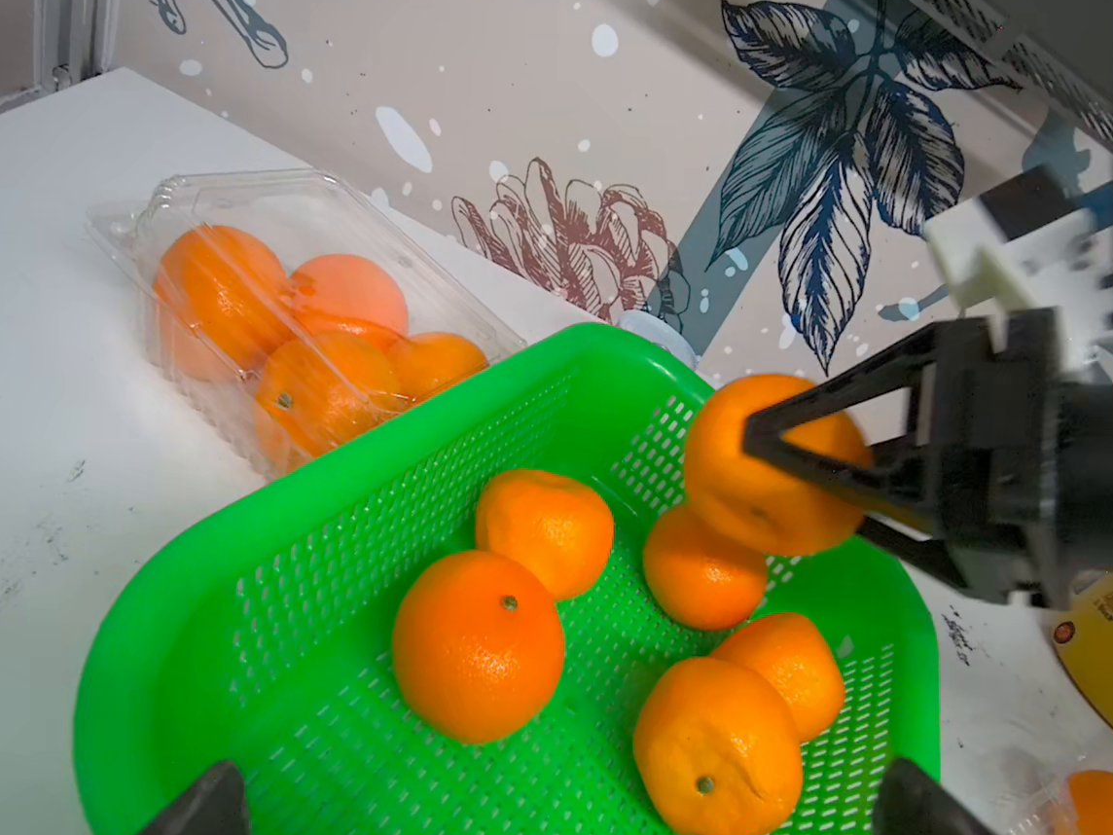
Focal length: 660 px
Set the gripper width for the orange at 478,639: how wide is it? Reply in plain English.
The orange at 478,639 has a width of 0.073 metres.

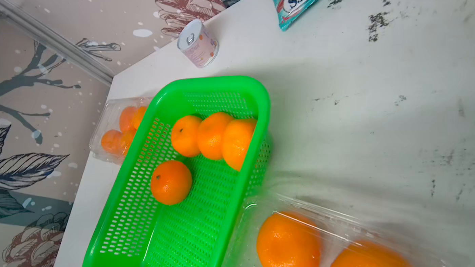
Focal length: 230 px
Set the gripper width for the can at 197,44: how wide is it? Reply in plain English.
The can at 197,44 has a width of 0.093 metres.

